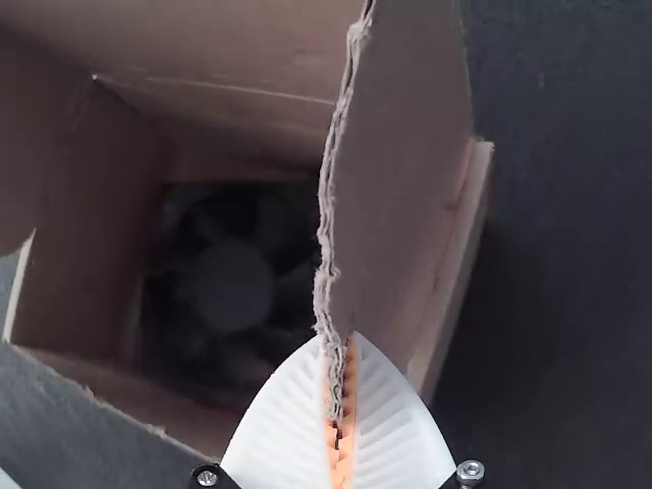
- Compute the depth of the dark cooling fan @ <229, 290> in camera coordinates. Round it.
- 27 centimetres.
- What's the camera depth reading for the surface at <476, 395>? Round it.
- 25 centimetres.
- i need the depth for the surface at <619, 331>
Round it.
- 23 centimetres.
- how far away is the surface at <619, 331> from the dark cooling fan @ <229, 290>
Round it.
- 19 centimetres.
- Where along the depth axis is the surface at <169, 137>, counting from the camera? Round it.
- 28 centimetres.
